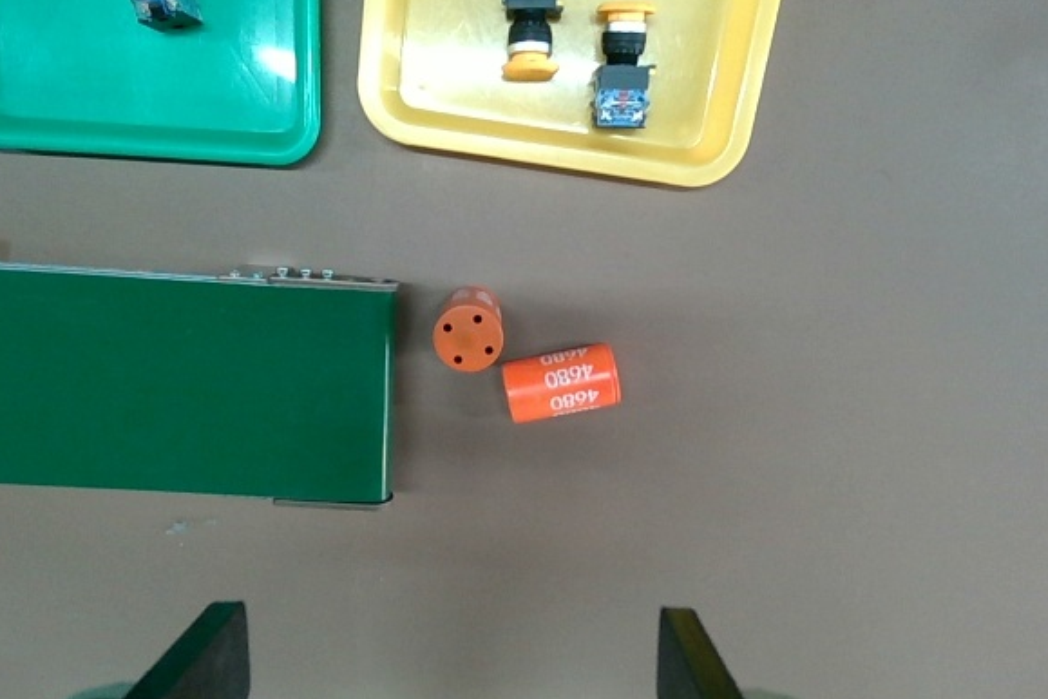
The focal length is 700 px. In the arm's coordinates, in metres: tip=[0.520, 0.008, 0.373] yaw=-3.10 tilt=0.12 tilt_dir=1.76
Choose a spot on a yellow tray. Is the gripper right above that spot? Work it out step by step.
Yellow tray: at (435, 93)
Going straight down, the gripper lands at: (475, 350)
Offset right in the picture: about -0.025 m
Offset up in the picture: about 0.170 m
Picture right, in the arm's axes = (cos(yaw), sin(yaw)) = (cos(-3.10), sin(-3.10)) = (-0.999, -0.042)
Picture up, in the arm's axes = (-sin(yaw), cos(yaw)) = (0.042, -0.999)
Move = offset right * picture right + offset up * picture up = -0.025 * (-0.999, -0.042) + 0.170 * (0.042, -0.999) = (0.032, -0.169) m
Target = tip + move = (0.520, 0.008) + (0.032, -0.169) = (0.552, -0.161) m
Distance to move = sqrt(0.032^2 + (-0.169)^2) = 0.172 m
Lined up (within 0.02 m)? 0.172 >= 0.02, so no
